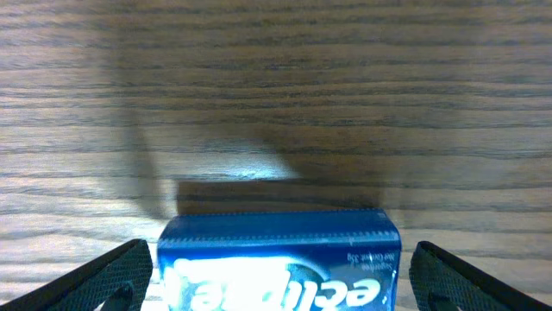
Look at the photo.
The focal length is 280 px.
The arm's lateral step to align the jaws with the blue Eclipse gum pack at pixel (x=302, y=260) is 0.009 m right.
